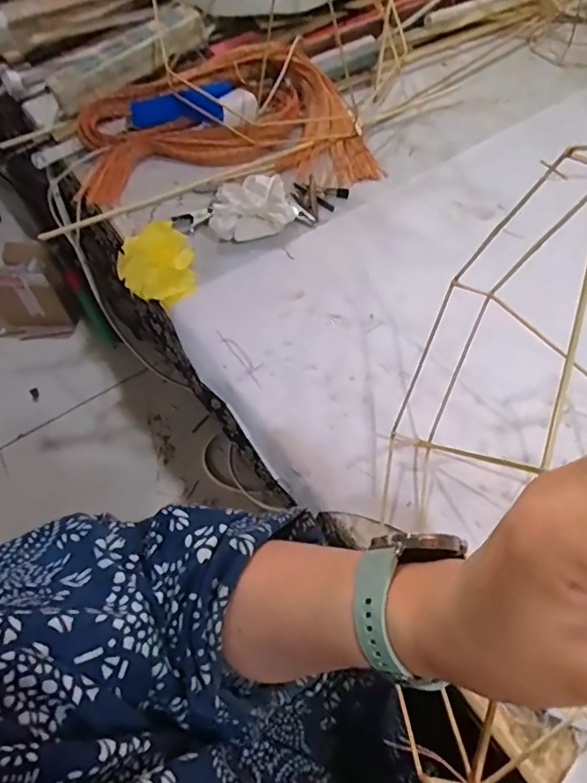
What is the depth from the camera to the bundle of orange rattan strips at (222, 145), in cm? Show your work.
Edges: (77, 194), (379, 164)
Actual size across the line of sight: about 40.0 cm
Size in the image = sqrt((379 - 77)^2 + (194 - 164)^2) = 303 px
Focal length: about 540 px
Distance = focal length * actual size / size in the image = 540 * 40.0 / 303 = 71.3 cm
